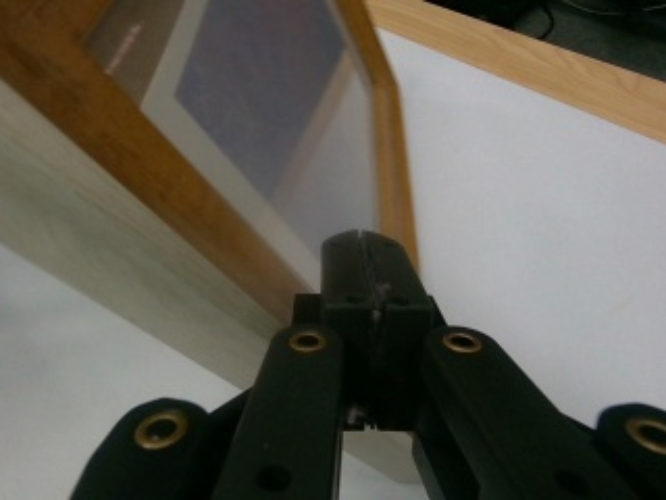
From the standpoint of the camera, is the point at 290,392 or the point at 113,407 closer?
the point at 290,392

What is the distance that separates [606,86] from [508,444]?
0.39 m

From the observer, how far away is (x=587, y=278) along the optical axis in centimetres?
22.8

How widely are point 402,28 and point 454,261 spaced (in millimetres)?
283

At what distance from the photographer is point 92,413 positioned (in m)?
0.20

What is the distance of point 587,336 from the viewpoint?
20.9cm

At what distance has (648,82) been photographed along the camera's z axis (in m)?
0.36

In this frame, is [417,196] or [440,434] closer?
[440,434]

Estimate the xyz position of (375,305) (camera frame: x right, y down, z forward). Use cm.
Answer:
(0.8, 1.0, 8.2)

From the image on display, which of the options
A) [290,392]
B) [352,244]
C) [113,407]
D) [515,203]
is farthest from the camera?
[515,203]

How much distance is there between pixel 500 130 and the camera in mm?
300

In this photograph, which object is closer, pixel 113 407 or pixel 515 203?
pixel 113 407

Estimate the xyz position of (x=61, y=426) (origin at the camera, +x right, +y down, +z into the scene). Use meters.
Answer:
(-0.120, 0.077, 0.193)

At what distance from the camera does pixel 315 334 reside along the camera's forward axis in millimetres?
75

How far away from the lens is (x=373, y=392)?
8.3cm

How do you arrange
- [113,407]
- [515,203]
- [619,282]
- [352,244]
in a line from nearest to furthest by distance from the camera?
[352,244], [113,407], [619,282], [515,203]

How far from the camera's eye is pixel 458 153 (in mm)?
288

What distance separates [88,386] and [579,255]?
9.81 inches

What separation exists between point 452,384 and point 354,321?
2.2 cm

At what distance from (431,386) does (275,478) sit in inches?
1.21

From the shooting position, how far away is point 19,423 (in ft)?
0.64

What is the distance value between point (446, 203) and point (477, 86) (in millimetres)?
121

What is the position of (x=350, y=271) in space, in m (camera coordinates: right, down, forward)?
(0.004, 0.004, 0.093)
